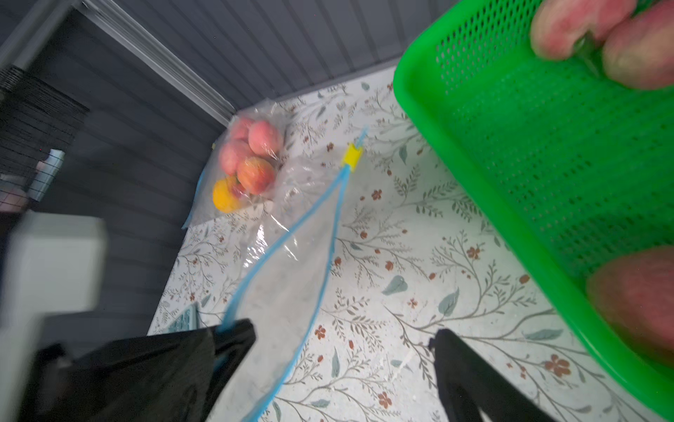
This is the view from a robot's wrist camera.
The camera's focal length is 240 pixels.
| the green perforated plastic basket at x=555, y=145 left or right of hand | right |
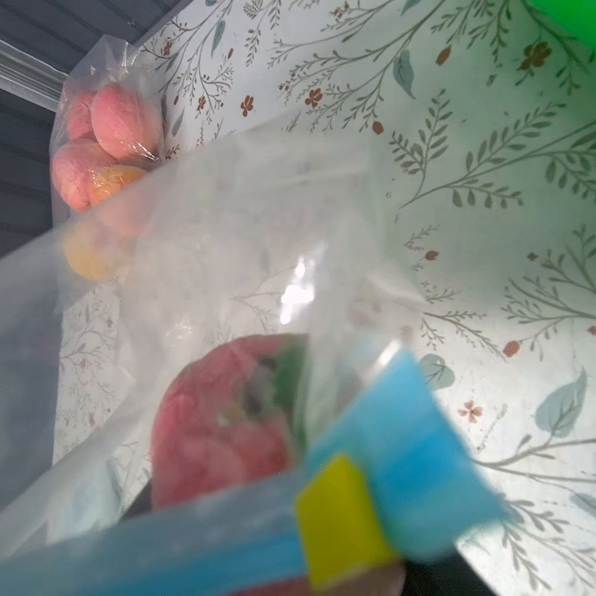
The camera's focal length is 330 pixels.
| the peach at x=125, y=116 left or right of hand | left |
